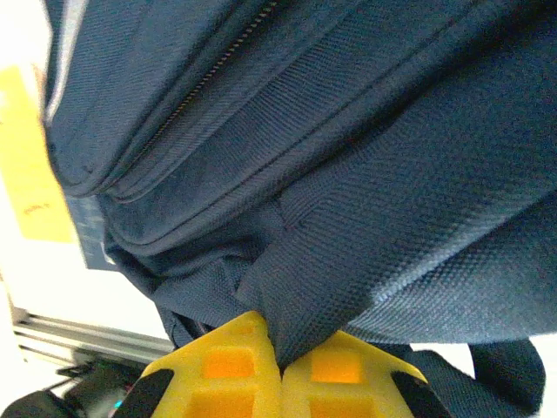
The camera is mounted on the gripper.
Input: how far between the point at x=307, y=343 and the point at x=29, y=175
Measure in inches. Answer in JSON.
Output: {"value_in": 18.8}
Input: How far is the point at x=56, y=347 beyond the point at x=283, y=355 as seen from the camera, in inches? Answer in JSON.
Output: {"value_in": 19.4}
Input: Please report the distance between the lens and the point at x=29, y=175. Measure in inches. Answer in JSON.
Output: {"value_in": 16.6}
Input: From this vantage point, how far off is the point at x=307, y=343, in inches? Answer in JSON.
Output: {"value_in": 2.7}
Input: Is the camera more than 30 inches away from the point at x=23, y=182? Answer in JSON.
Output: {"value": false}
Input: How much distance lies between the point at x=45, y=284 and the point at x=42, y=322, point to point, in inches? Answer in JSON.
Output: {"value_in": 4.2}
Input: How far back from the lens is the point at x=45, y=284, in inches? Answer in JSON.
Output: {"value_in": 20.3}
